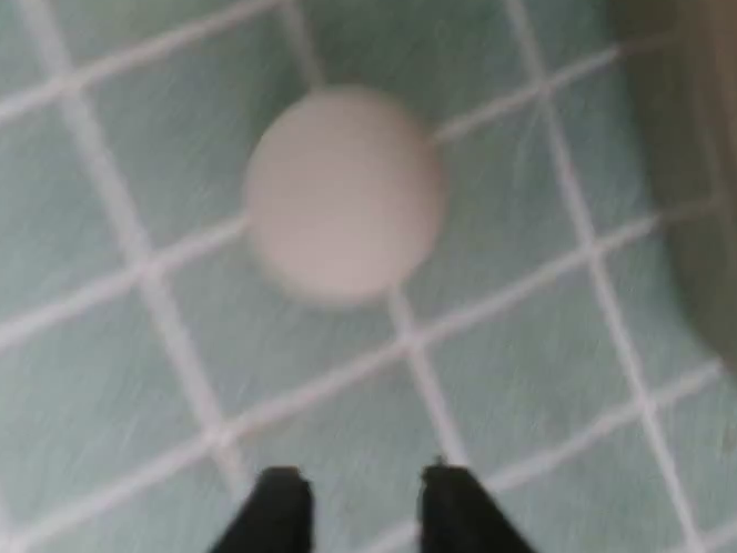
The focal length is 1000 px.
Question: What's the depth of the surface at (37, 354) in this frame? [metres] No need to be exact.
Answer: ~0.21 metres

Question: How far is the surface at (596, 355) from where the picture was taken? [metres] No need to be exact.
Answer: ~0.24 metres

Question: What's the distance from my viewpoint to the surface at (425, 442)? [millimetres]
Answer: ~232 millimetres

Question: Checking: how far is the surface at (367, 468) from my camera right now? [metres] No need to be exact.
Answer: ~0.23 metres

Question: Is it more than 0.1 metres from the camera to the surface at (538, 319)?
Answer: yep

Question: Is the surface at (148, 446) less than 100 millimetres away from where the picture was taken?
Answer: nope

